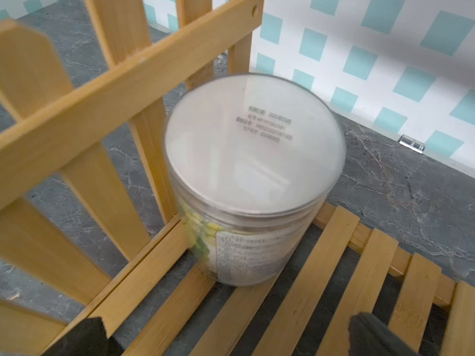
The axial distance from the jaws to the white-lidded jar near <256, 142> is 6 centimeters.
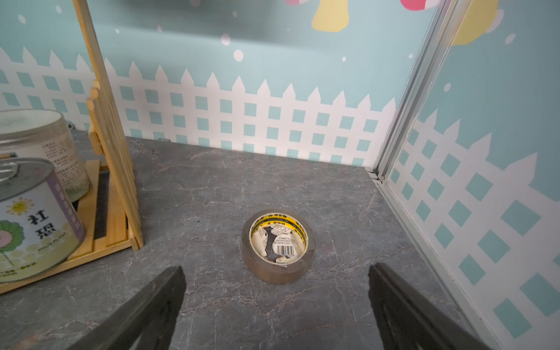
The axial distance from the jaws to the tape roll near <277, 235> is 14 centimeters.
